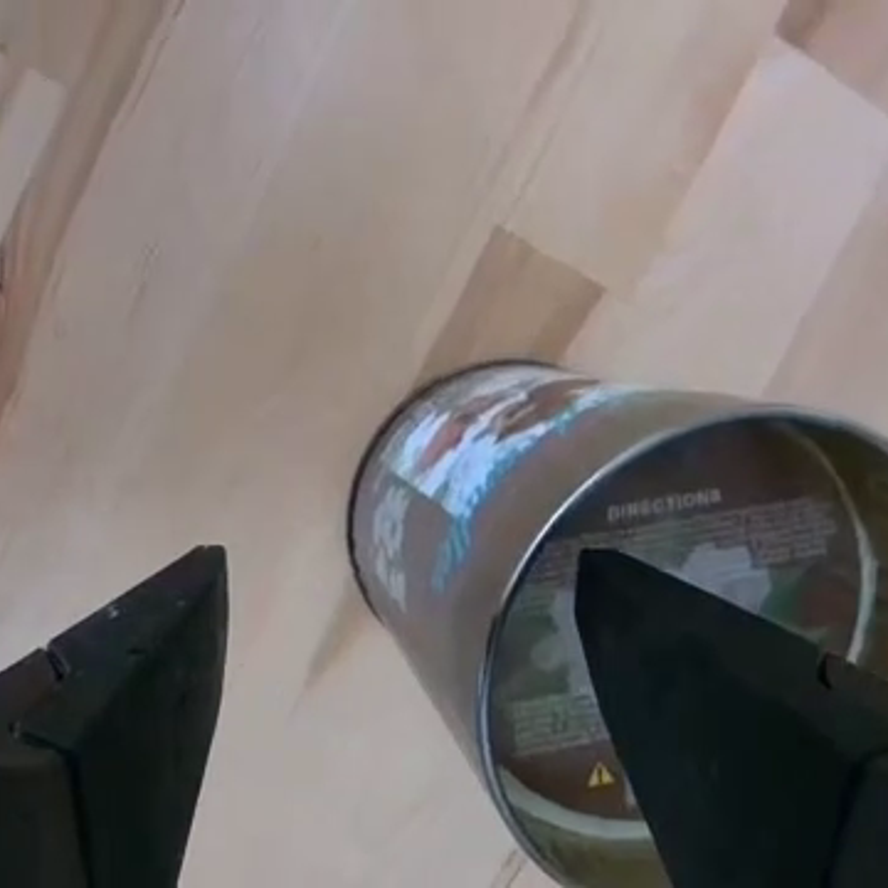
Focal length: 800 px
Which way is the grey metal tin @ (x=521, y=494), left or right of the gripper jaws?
The grey metal tin @ (x=521, y=494)? right.

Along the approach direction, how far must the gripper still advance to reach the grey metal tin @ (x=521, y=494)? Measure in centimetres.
About 0.6 cm.

